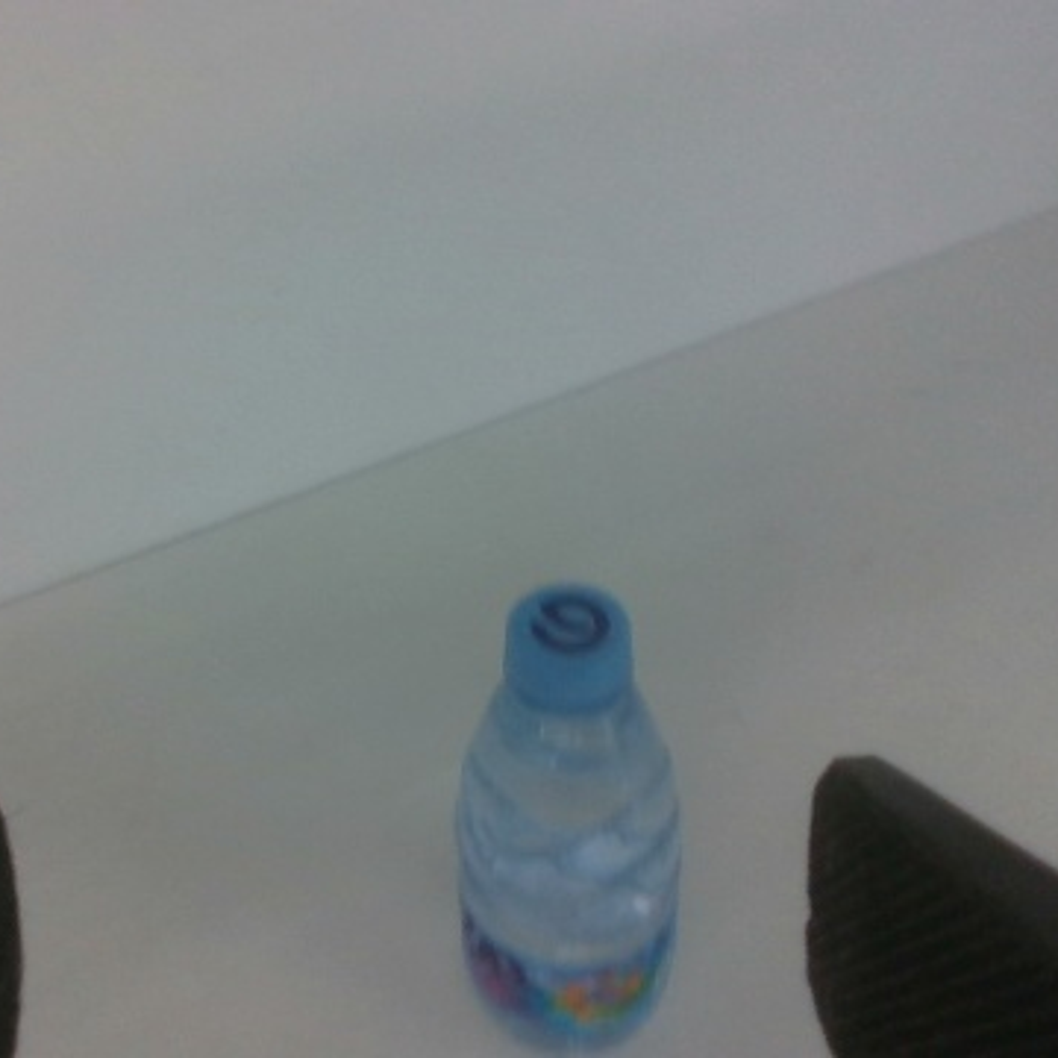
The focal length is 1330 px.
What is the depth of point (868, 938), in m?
0.106
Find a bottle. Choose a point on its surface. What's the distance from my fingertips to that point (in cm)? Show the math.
Where the fingertips would meet: pixel (424, 875), depth ≈ 11.9 cm
Bottle: pixel (565, 797), depth ≈ 36.1 cm
Ahead = object depth − fingertip depth = 36.1 − 11.9 = 24.2 cm
Right of the fingertips ≈ 4.6 cm
Down from the fingertips ≈ 4.2 cm
Straight-line distance = √(ahead² + right² + down²) = √(24.2² + 4.6² + 4.2²) = 25.0 cm
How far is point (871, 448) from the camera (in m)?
0.628
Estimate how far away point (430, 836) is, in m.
0.491
